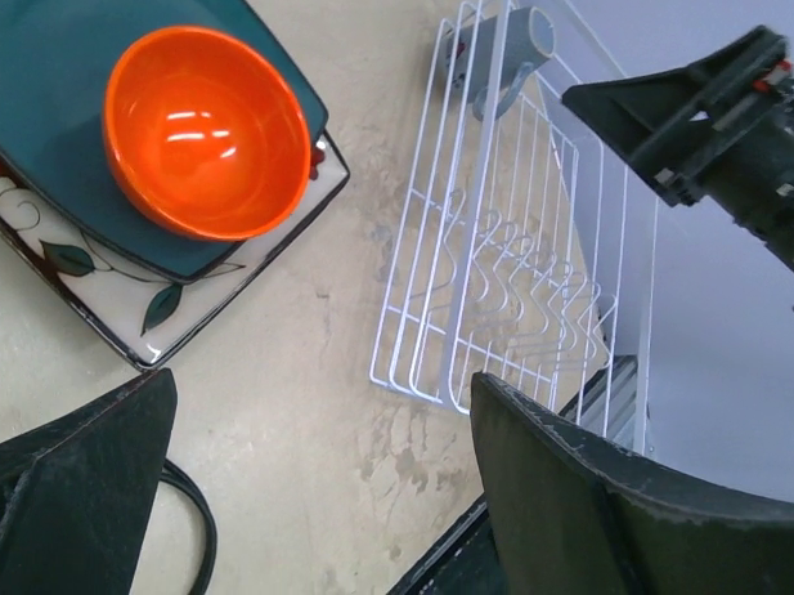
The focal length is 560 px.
As viewed by the camera, the gripper fingers sit, relative to the orange bowl located at (206, 137), on the right.
Left/right direction to push the teal plate located at (21, 44) to the orange bowl located at (206, 137): right.
Moving the patterned square plate located at (146, 312) over to the teal plate located at (21, 44) requires a horizontal shift in the frame to the left.
